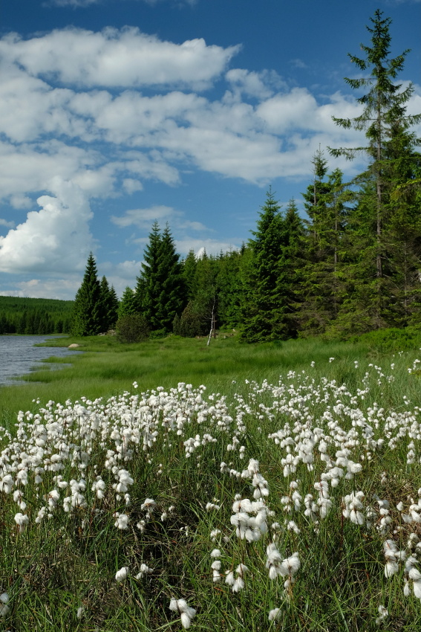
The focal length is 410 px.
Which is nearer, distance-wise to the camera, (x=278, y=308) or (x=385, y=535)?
(x=385, y=535)

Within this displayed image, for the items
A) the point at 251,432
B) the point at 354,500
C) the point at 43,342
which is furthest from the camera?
the point at 43,342

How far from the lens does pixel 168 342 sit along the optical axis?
36562 millimetres

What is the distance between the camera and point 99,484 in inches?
102

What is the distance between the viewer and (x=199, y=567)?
2.69 metres

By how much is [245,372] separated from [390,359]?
13.7 feet

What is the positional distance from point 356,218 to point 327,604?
2594 cm

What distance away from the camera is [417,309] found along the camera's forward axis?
1892cm

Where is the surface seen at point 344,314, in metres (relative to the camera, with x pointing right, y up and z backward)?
(7.87, 0.11, -23.81)

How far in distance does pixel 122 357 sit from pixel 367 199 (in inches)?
674

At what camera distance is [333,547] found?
8.19 feet

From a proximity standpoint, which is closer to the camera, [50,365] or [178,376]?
[178,376]

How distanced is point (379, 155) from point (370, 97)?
310 cm

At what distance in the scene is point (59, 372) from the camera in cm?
1878

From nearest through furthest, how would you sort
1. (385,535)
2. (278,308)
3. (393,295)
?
(385,535) → (393,295) → (278,308)

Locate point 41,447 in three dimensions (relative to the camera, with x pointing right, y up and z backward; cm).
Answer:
(-157, -122, -379)

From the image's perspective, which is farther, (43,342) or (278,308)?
(43,342)

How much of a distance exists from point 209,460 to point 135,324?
38.9 m

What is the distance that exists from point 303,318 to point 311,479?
92.8 ft

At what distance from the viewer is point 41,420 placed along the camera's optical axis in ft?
26.1

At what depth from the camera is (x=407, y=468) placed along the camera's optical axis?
3891 millimetres

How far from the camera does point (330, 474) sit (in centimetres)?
234

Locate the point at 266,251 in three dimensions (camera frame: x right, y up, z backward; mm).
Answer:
(4509, 5132, -32500)
